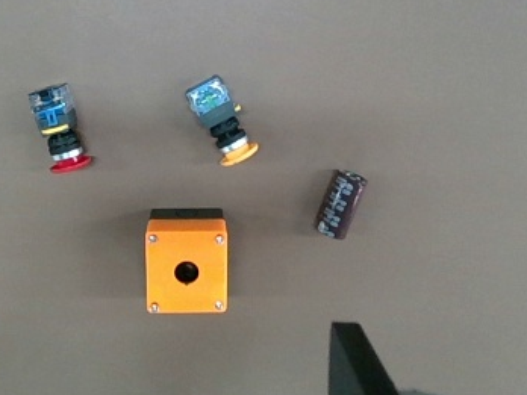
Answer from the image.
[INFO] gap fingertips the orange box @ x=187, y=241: 0.357 m
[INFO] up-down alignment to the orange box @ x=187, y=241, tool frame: 0.085 m down
